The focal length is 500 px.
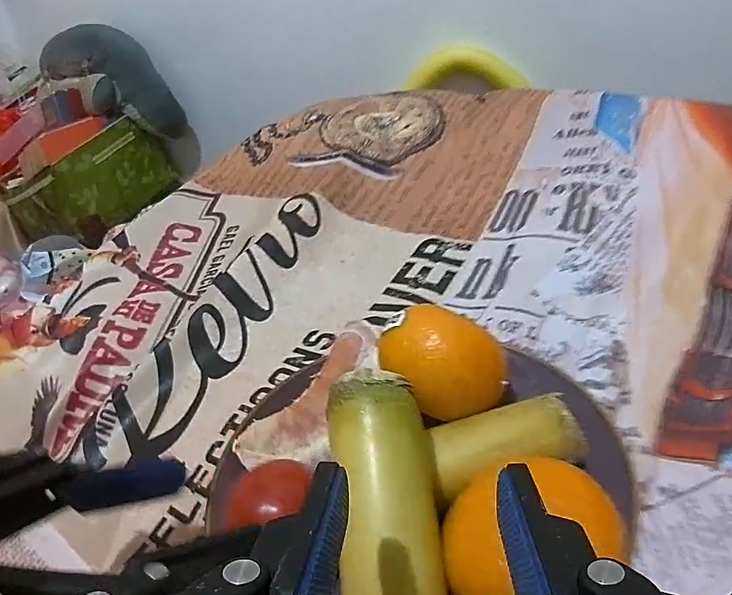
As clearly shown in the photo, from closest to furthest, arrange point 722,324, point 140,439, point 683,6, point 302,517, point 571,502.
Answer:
point 302,517
point 571,502
point 722,324
point 140,439
point 683,6

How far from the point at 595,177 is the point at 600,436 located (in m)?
0.247

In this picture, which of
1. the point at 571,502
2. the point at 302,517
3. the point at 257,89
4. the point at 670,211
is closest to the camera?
the point at 302,517

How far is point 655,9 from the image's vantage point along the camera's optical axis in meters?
0.871

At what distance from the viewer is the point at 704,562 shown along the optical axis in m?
0.148

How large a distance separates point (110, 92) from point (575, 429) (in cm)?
160.0

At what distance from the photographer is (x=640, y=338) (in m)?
0.250

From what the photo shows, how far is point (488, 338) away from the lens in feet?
0.711

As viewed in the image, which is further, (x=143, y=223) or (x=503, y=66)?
(x=503, y=66)

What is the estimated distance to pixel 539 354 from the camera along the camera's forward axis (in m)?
0.269

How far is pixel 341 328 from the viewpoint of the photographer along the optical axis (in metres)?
0.328

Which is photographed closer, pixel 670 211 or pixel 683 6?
pixel 670 211

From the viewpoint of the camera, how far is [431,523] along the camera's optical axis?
155 mm

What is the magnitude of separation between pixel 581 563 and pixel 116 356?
0.359 metres

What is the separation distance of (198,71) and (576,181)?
4.476 ft

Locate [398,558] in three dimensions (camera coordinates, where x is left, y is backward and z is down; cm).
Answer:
(-0.9, -14.6, 8.4)

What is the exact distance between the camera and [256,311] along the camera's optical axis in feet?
1.177

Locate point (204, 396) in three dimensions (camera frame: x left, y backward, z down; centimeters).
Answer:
(10.5, -30.3, 6.1)

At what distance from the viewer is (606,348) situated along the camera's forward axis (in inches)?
9.95

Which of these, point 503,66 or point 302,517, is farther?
point 503,66

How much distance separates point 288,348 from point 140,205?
1.381 m

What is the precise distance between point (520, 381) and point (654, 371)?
77 mm

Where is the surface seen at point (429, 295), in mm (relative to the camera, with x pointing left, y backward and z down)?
(-43, -334, -1)
